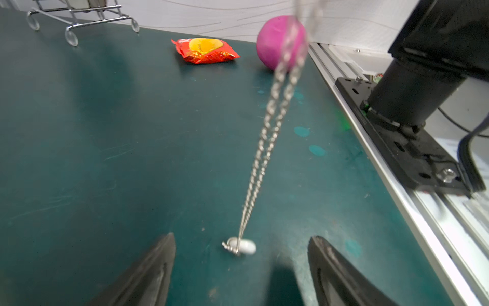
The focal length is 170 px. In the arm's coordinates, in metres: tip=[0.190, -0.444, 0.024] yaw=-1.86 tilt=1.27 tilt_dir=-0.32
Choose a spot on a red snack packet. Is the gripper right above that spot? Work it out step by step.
Red snack packet: pixel (199, 50)
Going straight down, the gripper lands at: (240, 254)
Offset right in the picture ~ -0.073 m
Offset up in the picture ~ 0.277 m
Picture right, in the arm's axes = (cos(yaw), sin(yaw)) = (cos(-1.86), sin(-1.86)) = (-0.285, -0.958)
Picture up, in the arm's axes = (-sin(yaw), cos(yaw)) = (0.958, -0.285)
Move = offset right * picture right + offset up * picture up = -0.073 * (-0.285, -0.958) + 0.277 * (0.958, -0.285) = (0.286, -0.009) m
Goal = tip + move = (0.190, -0.444) + (0.286, -0.009) = (0.476, -0.453) m
Length of the move = sqrt(0.286**2 + (-0.009)**2) = 0.286 m
Lined up (within 0.02 m)? 0.286 >= 0.02, so no
